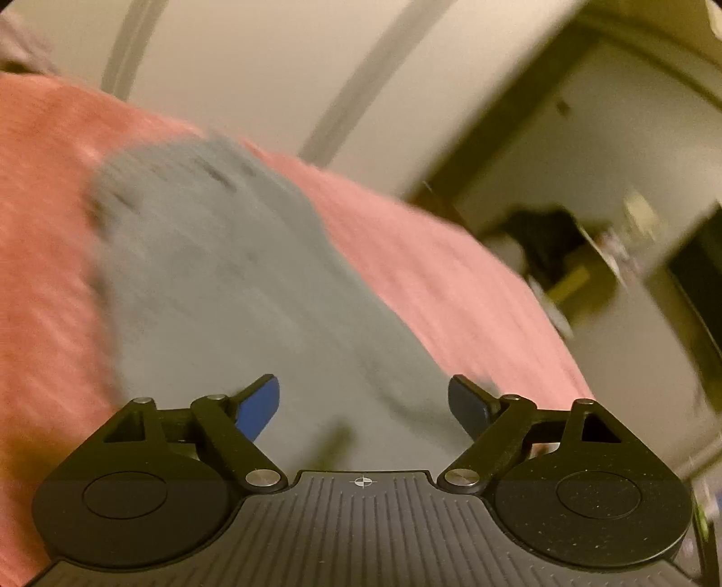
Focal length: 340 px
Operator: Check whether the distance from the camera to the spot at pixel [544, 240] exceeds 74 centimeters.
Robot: yep
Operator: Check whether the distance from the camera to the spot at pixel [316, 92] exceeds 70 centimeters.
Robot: yep
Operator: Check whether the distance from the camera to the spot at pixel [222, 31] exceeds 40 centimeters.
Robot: yep
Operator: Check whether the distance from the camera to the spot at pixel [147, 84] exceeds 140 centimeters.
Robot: nope
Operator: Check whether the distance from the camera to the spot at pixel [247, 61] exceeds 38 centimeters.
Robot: yep
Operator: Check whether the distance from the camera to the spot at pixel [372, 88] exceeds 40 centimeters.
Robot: yep
